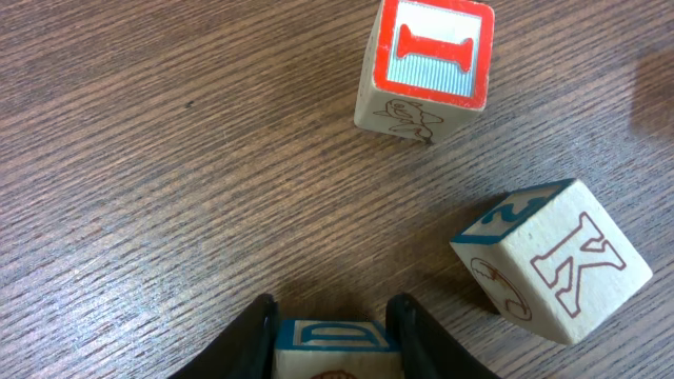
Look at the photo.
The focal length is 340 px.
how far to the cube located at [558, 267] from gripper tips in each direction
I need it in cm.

5.4 right, then 2.0 up, then 0.6 back

